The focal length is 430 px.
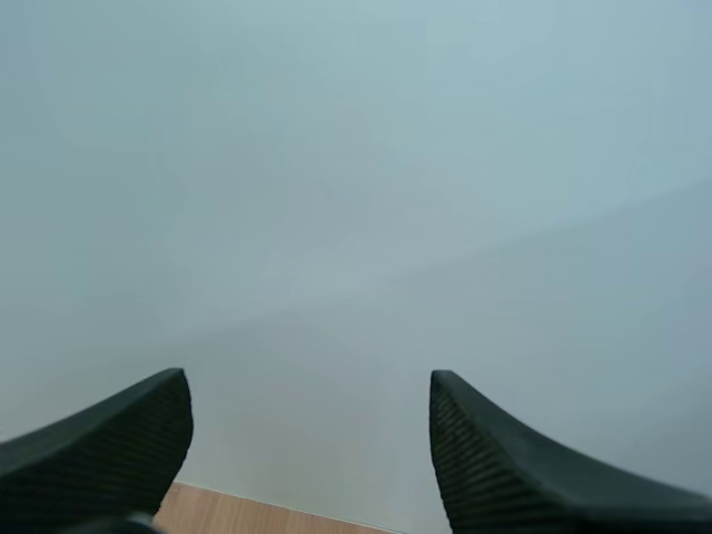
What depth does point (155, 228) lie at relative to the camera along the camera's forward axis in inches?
11.85

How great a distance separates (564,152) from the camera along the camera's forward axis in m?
0.24

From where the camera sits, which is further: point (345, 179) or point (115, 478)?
point (345, 179)

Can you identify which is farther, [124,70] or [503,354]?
[503,354]

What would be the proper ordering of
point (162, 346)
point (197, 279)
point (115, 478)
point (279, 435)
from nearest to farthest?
point (115, 478) < point (197, 279) < point (162, 346) < point (279, 435)

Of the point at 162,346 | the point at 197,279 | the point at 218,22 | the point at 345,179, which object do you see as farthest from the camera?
the point at 162,346

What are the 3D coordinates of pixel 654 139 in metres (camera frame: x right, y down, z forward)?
(0.161, -0.072, 0.233)

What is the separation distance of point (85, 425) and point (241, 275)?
24.1 centimetres

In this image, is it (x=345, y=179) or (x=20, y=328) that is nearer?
(x=345, y=179)

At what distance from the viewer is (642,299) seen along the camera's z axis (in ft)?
0.95

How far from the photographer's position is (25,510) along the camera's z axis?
0.06m

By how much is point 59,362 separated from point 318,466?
27.0 cm

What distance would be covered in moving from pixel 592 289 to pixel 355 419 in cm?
22.9

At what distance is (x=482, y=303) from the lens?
12.04 inches

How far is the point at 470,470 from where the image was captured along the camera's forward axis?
0.274 feet

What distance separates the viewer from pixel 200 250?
30.7 cm

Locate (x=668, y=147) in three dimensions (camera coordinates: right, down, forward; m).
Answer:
(0.170, -0.068, 0.234)

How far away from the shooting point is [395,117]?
0.788ft

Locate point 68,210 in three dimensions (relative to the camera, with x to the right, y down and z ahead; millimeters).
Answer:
(-205, -43, 301)

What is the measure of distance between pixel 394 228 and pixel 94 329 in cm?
27.8

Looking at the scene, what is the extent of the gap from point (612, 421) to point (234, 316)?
32.5 centimetres

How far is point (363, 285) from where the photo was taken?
308 mm

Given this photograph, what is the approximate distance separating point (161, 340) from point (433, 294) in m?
0.23
